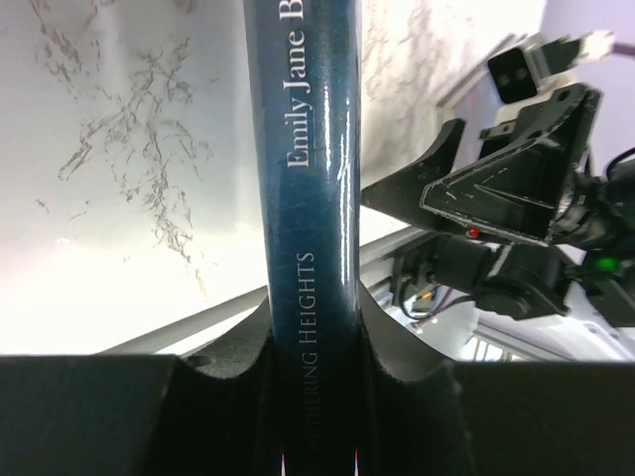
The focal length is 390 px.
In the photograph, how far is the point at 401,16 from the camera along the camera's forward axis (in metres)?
0.309

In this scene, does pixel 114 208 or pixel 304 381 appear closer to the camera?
pixel 304 381

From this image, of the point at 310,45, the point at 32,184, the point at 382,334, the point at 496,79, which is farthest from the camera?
the point at 496,79

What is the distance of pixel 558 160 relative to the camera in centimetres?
23.5

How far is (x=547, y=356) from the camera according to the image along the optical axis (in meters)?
0.717

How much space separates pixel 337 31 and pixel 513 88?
11.55 inches

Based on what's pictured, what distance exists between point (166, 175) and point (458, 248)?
13.92 inches

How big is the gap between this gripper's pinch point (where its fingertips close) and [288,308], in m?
0.061

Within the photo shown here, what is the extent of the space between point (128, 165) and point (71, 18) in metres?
0.061

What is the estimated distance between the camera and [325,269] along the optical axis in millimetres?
85

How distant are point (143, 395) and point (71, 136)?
159 mm

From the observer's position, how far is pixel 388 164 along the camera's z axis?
35.8 centimetres

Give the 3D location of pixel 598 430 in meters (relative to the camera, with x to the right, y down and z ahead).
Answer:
(0.022, 0.015, 0.031)

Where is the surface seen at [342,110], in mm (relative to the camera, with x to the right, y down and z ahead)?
(4, -25, 76)

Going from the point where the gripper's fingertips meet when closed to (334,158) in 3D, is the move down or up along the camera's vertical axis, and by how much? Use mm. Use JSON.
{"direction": "up", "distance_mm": 35}

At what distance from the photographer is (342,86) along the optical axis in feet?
0.247

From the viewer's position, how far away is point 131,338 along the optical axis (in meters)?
0.208

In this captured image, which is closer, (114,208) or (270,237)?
(270,237)

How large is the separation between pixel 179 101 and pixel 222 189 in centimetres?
5.4

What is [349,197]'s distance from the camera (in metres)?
0.082

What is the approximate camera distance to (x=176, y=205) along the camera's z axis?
206 mm

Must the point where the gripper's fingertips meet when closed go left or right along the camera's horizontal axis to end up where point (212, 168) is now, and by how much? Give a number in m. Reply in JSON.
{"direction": "left", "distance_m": 0.060}

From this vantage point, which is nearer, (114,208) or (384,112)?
(114,208)

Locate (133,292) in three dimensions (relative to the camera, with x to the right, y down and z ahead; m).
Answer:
(-0.099, 0.027, 0.202)

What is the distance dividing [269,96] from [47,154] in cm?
13.0

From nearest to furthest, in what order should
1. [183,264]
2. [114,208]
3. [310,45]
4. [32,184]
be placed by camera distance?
[310,45]
[32,184]
[114,208]
[183,264]

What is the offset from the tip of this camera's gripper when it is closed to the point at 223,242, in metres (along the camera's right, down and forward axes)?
(-0.059, -0.017, 0.089)
